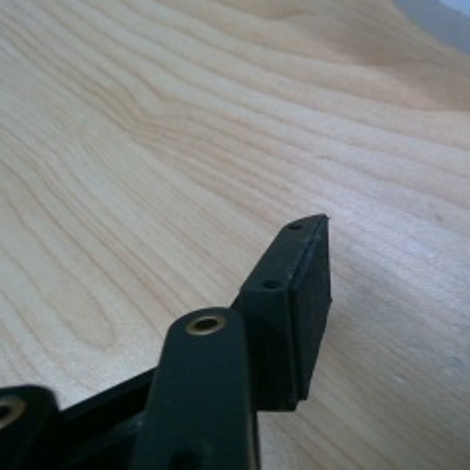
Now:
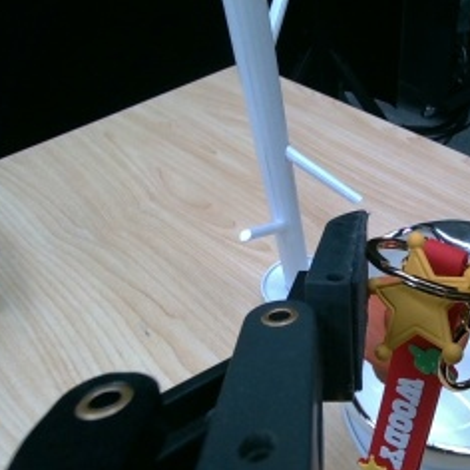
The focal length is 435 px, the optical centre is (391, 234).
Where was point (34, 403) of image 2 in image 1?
out of view
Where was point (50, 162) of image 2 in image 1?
out of view
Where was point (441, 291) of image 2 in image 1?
moved
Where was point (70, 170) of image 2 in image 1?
out of view
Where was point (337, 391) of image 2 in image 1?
on the gripper
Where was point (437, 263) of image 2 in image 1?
moved
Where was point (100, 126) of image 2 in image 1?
out of view
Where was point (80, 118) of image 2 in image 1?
out of view
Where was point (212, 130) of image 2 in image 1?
out of view
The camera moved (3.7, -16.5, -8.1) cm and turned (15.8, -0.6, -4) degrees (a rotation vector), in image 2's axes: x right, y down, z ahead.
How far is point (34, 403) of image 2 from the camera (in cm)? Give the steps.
In image 1: out of view, so can't triangulate
Estimated depth: about 28.4 cm
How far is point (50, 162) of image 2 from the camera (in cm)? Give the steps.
In image 1: out of view, so can't triangulate
Estimated depth: about 47.4 cm
